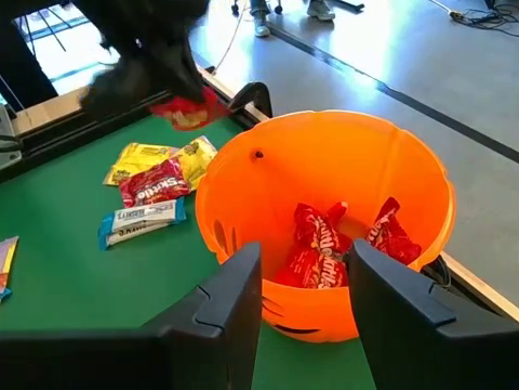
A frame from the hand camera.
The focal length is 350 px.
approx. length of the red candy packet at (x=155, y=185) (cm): 7.9
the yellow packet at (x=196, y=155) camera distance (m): 0.468
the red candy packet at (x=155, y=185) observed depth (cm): 43.5
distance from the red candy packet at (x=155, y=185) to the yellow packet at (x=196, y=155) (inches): 2.7
